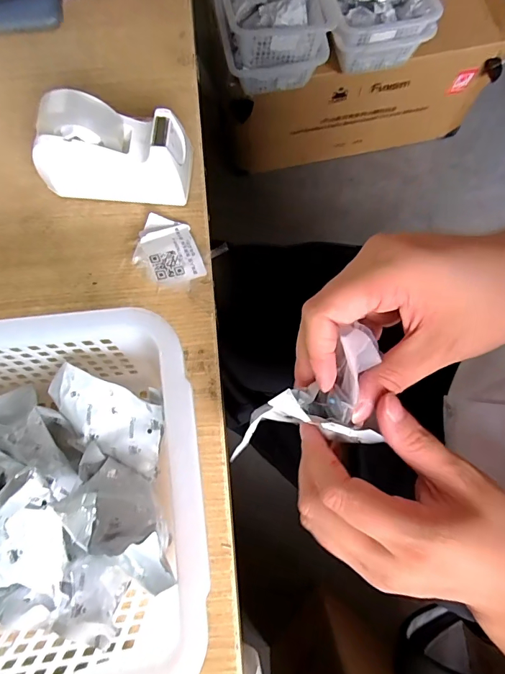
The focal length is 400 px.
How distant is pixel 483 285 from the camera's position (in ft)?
0.657

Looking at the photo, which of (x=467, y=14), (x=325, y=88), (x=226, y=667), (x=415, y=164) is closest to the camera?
(x=226, y=667)

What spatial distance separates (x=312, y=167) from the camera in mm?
1336

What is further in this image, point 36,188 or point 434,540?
point 36,188

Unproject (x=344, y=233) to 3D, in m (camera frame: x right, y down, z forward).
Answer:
(0.280, -0.312, 1.219)

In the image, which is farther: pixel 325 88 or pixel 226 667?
pixel 325 88

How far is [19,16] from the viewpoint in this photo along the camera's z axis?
1.216 feet

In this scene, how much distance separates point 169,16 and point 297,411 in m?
0.389

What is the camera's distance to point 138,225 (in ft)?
1.102

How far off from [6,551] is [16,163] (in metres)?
0.307

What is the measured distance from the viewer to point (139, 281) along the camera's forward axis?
32.5 centimetres

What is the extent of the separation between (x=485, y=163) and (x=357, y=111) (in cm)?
55.7

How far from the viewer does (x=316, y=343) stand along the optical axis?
218mm

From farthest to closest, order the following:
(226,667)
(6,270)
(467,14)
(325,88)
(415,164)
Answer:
(415,164) → (467,14) → (325,88) → (6,270) → (226,667)

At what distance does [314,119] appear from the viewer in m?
1.151

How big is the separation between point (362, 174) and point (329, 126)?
235 mm

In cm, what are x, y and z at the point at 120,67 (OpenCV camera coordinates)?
(-11.5, -23.5, 35.1)

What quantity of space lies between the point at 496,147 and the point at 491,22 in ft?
1.334

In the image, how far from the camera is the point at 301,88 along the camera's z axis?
99.7 cm

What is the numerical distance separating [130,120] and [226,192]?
844 mm

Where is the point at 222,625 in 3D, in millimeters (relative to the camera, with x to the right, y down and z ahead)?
(-21, 204, 285)

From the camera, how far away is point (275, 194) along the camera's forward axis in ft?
3.983
